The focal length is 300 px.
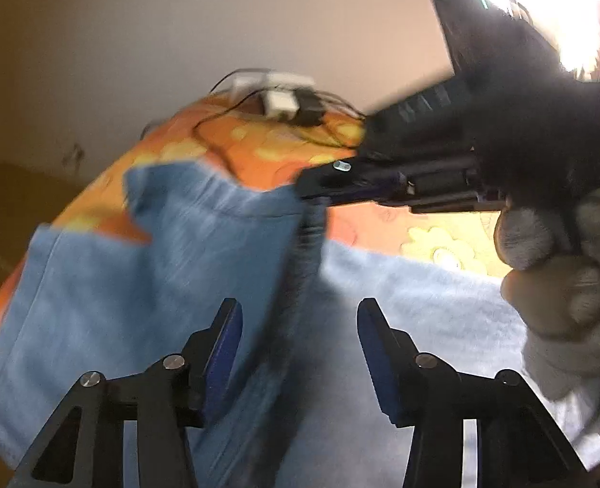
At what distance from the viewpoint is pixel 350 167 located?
0.146 meters

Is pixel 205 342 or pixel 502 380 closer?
pixel 502 380

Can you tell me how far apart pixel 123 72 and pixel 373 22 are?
0.545 meters

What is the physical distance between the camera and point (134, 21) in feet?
1.319

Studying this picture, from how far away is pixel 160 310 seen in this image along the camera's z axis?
0.546ft

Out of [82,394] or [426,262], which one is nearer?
[82,394]

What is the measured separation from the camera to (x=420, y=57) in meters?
0.429

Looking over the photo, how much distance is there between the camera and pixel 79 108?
552 mm

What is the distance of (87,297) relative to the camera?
0.159 m

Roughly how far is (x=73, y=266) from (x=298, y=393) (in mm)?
182

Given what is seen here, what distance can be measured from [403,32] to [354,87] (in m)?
0.149

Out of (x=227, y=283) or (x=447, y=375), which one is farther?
(x=227, y=283)

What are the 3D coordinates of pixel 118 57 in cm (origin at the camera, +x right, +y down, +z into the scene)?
(-41.2, -41.1, 46.0)

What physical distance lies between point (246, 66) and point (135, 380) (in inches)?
22.24

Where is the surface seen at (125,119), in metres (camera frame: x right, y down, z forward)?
(-0.432, -0.299, 0.576)

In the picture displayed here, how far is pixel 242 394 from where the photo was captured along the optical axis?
0.136 metres

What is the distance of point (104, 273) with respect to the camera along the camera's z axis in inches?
6.88

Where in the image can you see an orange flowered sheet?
(257, 150)
